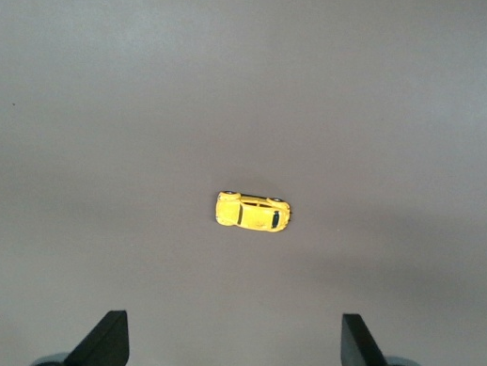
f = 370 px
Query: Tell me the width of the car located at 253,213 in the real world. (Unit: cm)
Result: ~4.5 centimeters
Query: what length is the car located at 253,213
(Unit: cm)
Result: ~10.8 centimeters
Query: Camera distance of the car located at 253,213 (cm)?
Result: ~50.5 centimeters
